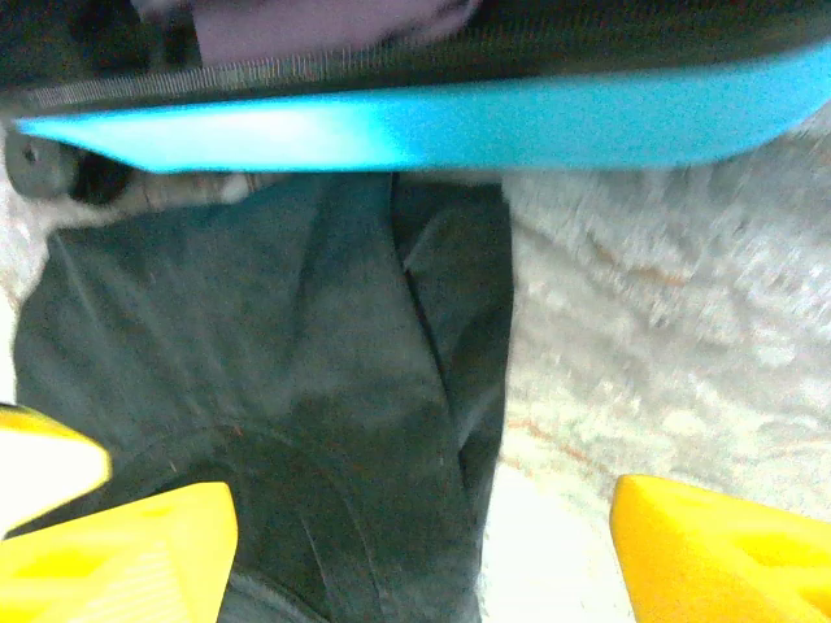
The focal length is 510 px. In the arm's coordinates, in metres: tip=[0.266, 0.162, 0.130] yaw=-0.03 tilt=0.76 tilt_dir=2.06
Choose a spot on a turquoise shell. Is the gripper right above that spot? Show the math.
Turquoise shell: pixel (455, 130)
Spot straight below the gripper: (547, 454)
Error right in the image ≈ -0.008 m
Error up in the image ≈ 0.101 m
Image right, in the arm's axes = (cos(yaw), sin(yaw)) = (cos(-0.03), sin(-0.03)) = (1.000, -0.030)
Image up, in the arm's axes = (-sin(yaw), cos(yaw)) = (0.030, 1.000)
Move = error right × image right + error up × image up = -0.008 × (1.000, -0.030) + 0.101 × (0.030, 1.000) = (-0.005, 0.101) m
Goal = tip + move = (0.266, 0.162) + (-0.005, 0.101) = (0.261, 0.263) m
Distance to move = √((-0.005)² + 0.101²) = 0.101 m
Lined up (within 0.02 m)? 0.101 ≥ 0.02, so no
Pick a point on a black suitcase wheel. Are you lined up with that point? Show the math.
Black suitcase wheel: pixel (52, 169)
Spot straight below the gripper: (547, 454)
Error right in the image ≈ -0.259 m
Error up in the image ≈ 0.155 m
Image right, in the arm's axes = (cos(yaw), sin(yaw)) = (cos(-0.03), sin(-0.03)) = (1.000, -0.030)
Image up, in the arm's axes = (-sin(yaw), cos(yaw)) = (0.030, 1.000)
Move = error right × image right + error up × image up = -0.259 × (1.000, -0.030) + 0.155 × (0.030, 1.000) = (-0.254, 0.163) m
Goal = tip + move = (0.266, 0.162) + (-0.254, 0.163) = (0.012, 0.325) m
Distance to move = √((-0.254)² + 0.163²) = 0.302 m
Lined up (within 0.02 m)? 0.302 ≥ 0.02, so no
